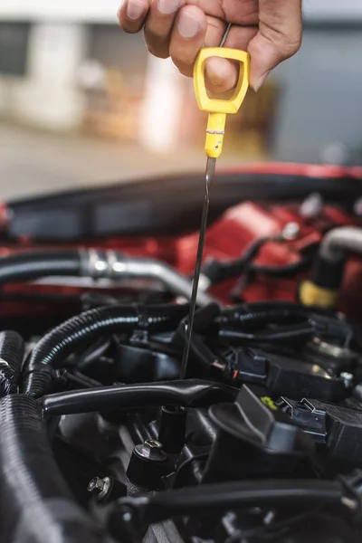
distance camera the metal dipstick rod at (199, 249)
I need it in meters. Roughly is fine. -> 0.70 m.
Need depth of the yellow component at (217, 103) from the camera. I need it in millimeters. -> Maybe 679 mm.
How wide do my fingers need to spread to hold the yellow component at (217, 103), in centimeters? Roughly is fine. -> Around 3 cm across.
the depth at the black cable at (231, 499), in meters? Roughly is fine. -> The depth is 0.56 m.
